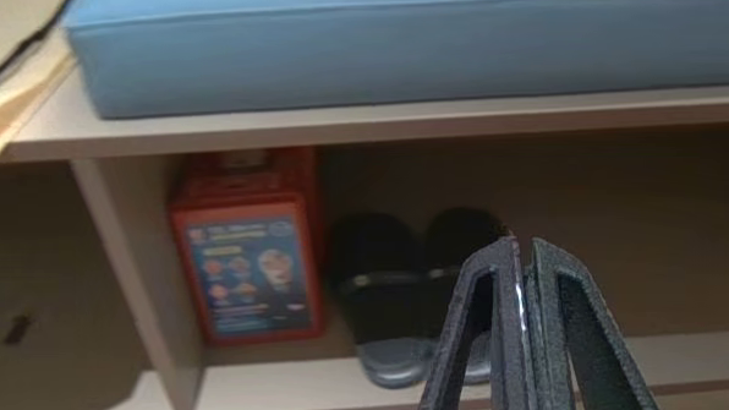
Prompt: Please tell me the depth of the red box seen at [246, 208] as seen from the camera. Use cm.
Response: 80.8 cm

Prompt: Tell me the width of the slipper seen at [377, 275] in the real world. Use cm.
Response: 9.9 cm

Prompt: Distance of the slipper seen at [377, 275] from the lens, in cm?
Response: 95.1 cm

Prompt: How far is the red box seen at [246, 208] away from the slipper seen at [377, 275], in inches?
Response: 7.8 in

